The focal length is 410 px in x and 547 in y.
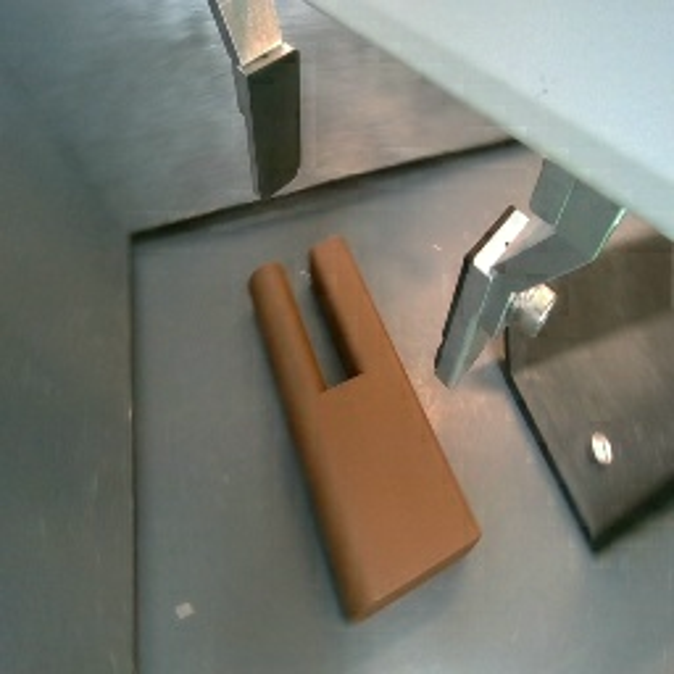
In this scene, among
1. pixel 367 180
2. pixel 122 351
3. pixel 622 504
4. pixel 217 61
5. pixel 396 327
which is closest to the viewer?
pixel 622 504

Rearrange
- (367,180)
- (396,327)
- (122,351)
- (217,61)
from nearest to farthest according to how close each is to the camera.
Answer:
(122,351) < (396,327) < (217,61) < (367,180)

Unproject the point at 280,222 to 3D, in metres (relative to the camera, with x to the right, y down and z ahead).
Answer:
(-0.035, -0.063, 0.295)

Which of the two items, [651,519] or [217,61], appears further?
[217,61]

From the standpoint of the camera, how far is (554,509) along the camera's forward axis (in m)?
0.20

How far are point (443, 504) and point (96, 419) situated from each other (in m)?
0.17

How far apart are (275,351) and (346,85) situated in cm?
16.6

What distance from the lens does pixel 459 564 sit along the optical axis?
19.2cm

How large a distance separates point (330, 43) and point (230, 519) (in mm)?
247

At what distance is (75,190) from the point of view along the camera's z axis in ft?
0.83

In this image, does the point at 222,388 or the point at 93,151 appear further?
the point at 93,151

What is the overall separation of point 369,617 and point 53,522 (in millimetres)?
135

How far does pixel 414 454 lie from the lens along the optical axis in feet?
0.63

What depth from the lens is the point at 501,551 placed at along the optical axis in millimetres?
195

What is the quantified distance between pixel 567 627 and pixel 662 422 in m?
0.10

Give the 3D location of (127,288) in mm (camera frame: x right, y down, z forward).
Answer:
(-124, -24, 253)

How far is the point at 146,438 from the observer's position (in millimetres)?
219

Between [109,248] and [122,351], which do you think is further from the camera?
[109,248]

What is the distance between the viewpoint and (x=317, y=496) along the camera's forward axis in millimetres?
187

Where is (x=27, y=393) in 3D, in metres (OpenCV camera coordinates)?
(-0.132, 0.018, 0.179)

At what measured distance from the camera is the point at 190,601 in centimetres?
18.3

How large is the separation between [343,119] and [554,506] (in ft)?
0.75

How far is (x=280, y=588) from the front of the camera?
7.34 inches
